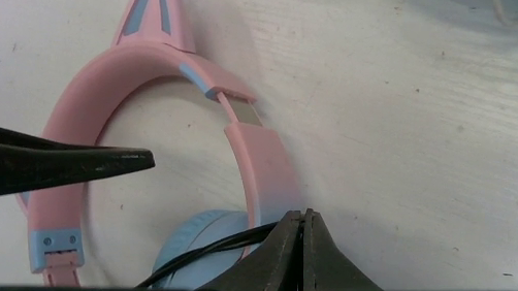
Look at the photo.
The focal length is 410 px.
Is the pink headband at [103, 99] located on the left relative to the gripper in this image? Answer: Yep
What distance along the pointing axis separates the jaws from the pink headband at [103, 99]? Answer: Approx. 9.7 cm.
